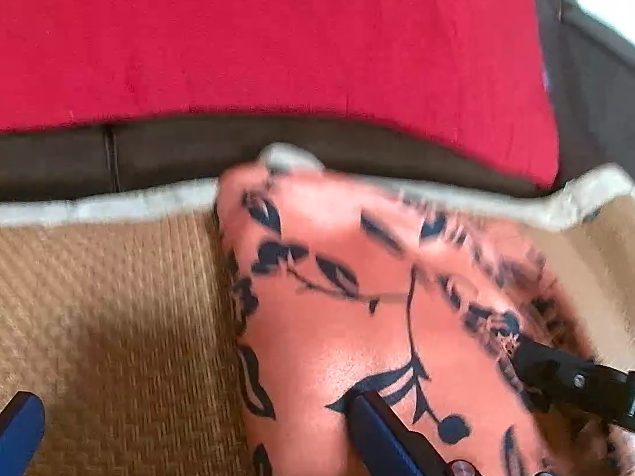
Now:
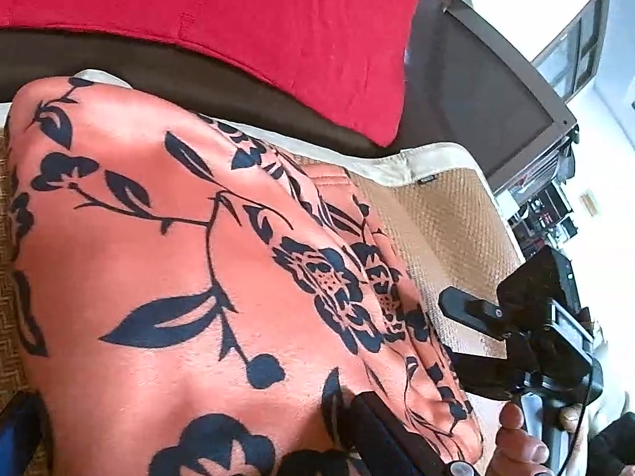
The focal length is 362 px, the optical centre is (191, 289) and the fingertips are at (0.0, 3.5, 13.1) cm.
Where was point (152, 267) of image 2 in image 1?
[365, 343]
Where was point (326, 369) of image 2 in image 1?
[506, 426]
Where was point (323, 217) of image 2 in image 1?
[503, 277]
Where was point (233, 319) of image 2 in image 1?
[427, 387]
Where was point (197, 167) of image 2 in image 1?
[392, 243]
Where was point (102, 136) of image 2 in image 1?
[307, 221]
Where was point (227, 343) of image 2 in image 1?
[421, 408]
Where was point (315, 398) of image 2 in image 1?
[495, 453]
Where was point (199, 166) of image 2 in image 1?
[393, 242]
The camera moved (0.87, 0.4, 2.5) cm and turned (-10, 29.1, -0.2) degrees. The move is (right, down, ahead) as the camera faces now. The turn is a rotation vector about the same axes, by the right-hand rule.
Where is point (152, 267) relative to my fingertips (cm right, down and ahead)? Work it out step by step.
In image 1: (365, 343)
Lens distortion: too large to triangulate
Depth by eye ≈ 11.6 cm
Right of the camera = (x − centre x) × depth / focal length = (152 − 191) × 11.6 / 362 = -1.2 cm
Down from the camera = (y − centre y) × depth / focal length = (267 − 289) × 11.6 / 362 = -0.7 cm
From the fingertips = (right, down, depth) − fingertips = (-1.2, -0.7, 11.6) − (0.0, 3.5, 13.1) = (-1.2, -4.2, -1.5) cm
Would closing now pinch that exact spot? no
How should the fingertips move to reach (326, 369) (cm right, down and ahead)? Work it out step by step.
In image 1: (506, 426)
Lens distortion: too large to triangulate
Depth by eye ≈ 12.4 cm
Right of the camera ≈ 5.0 cm
Down from the camera ≈ 2.9 cm
From the fingertips = (right, down, depth) − fingertips = (5.0, 2.9, 12.4) − (0.0, 3.5, 13.1) = (5.0, -0.6, -0.7) cm
Would closing now pinch that exact spot? maybe
